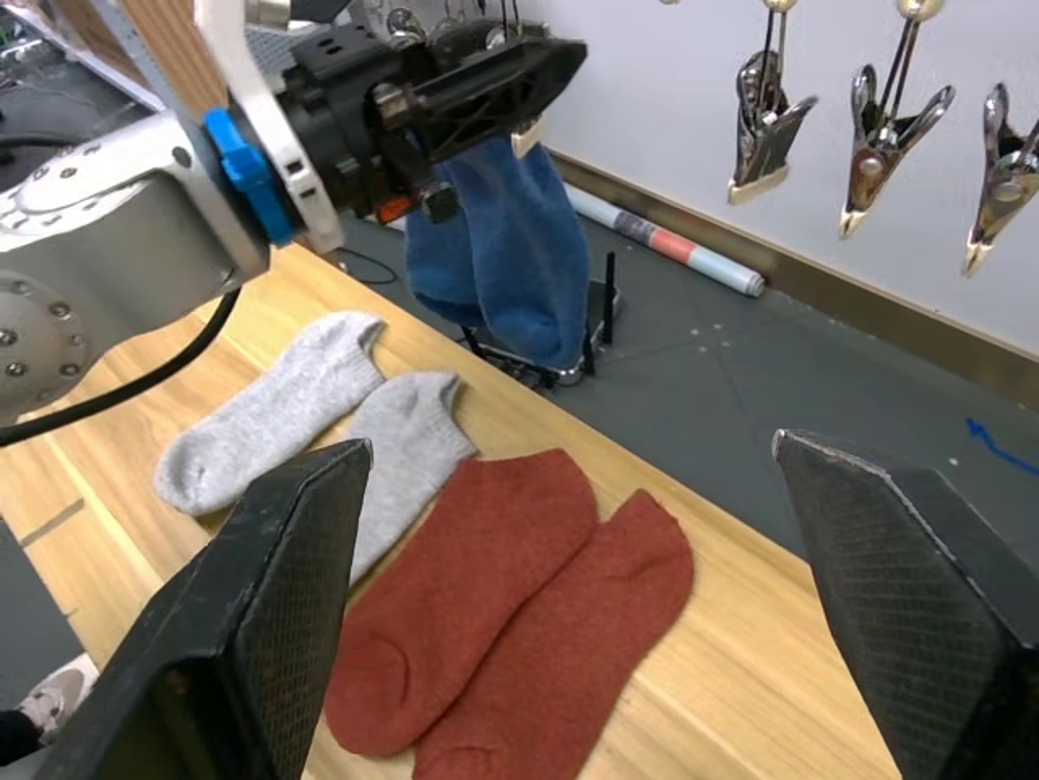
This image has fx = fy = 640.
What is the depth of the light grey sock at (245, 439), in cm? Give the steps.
Real size: about 18.3 cm
Endpoints: (170, 505), (382, 323)
Size in pixels = sqrt((382 - 170)^2 + (505 - 323)^2) = 279 px
Distance = focal length * real size / size in pixels = 640 * 18.3 / 279 = 42.0 cm
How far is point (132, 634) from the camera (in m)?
0.061
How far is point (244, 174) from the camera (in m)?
0.199
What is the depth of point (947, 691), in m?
0.065
